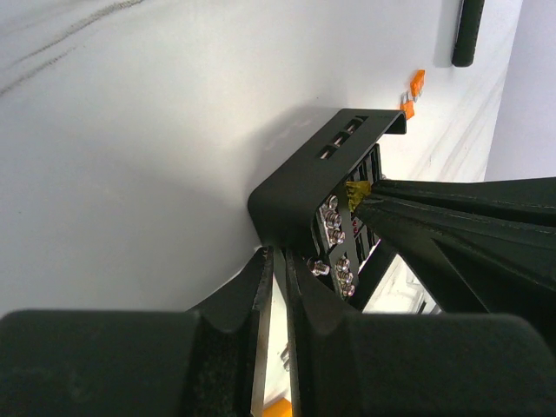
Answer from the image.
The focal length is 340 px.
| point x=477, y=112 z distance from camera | 45 centimeters |
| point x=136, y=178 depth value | 10 centimeters |
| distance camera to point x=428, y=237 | 13 centimeters |
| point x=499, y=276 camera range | 11 centimeters |
